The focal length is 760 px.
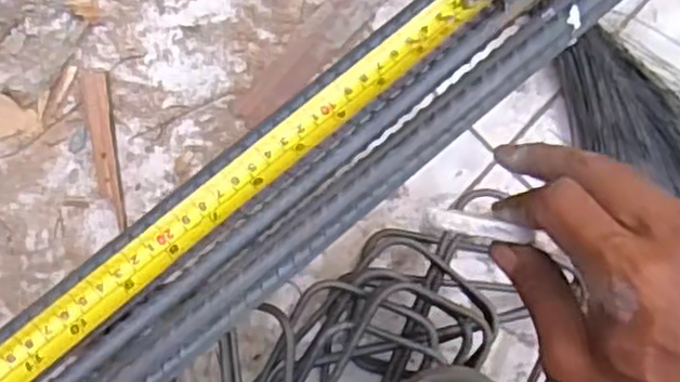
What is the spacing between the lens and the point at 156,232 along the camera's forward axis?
1.132 ft

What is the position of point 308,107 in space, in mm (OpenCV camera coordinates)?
(-16, -41, 367)

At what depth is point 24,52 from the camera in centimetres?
53.2

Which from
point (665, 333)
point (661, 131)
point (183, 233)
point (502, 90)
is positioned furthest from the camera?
point (661, 131)

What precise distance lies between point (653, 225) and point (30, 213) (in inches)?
16.18

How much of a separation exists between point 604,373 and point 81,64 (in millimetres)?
407

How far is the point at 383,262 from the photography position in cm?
58.8

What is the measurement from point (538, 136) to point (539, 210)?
1.004 feet

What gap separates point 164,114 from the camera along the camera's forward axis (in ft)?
1.814

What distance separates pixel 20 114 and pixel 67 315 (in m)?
0.250

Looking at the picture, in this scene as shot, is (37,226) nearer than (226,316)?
No

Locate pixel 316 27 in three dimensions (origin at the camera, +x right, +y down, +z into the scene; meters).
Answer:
(-0.019, -0.125, 0.578)

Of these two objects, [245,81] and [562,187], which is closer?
[562,187]

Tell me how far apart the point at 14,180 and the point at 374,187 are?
300mm

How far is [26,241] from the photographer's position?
53.0 centimetres

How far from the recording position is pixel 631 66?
1.995 feet

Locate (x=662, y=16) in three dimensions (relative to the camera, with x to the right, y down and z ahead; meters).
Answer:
(0.252, -0.139, 0.633)

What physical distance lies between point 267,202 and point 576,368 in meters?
0.150

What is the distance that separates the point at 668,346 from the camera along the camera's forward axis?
0.288 m

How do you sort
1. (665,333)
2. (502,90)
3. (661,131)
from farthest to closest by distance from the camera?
(661,131)
(502,90)
(665,333)

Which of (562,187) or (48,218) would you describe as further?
(48,218)

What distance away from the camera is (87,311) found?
33.4cm

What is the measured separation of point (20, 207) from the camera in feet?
1.731
